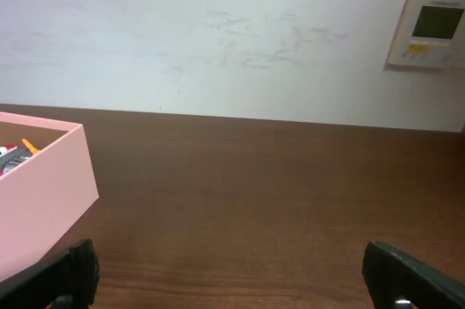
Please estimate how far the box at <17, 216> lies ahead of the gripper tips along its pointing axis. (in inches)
About 4.9in, forward only.
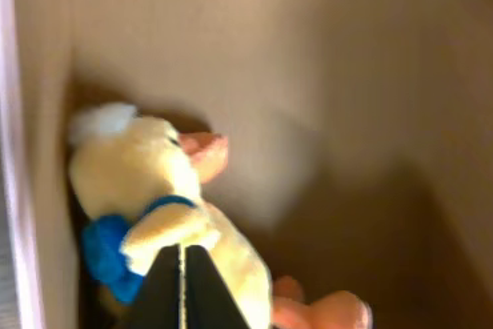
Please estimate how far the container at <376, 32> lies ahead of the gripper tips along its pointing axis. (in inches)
About 5.6in, forward only.
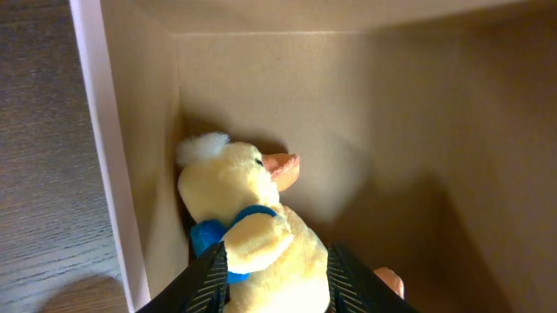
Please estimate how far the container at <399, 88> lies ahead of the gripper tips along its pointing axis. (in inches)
About 4.7in, forward only.
